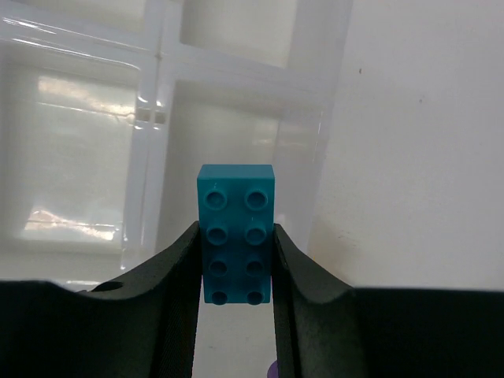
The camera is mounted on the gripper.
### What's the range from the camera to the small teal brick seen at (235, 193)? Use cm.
12.6 cm.

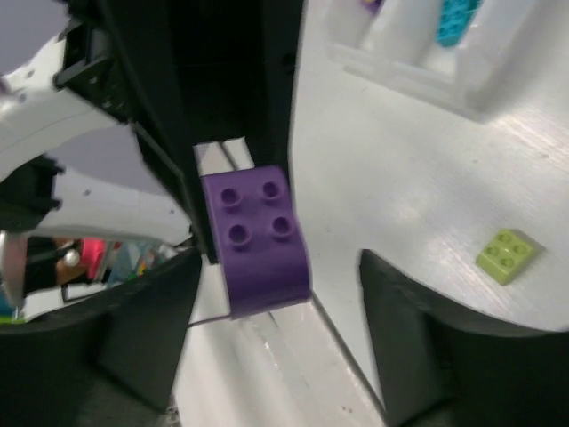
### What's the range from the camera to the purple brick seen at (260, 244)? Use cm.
13.1 cm.

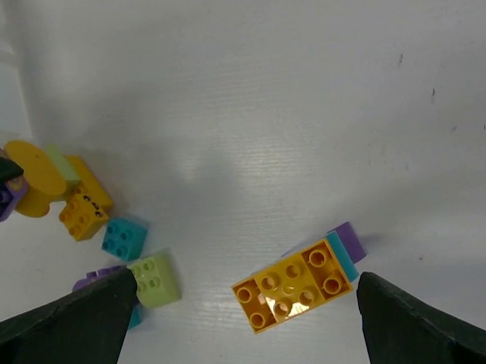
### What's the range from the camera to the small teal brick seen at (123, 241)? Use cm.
35.9 cm.

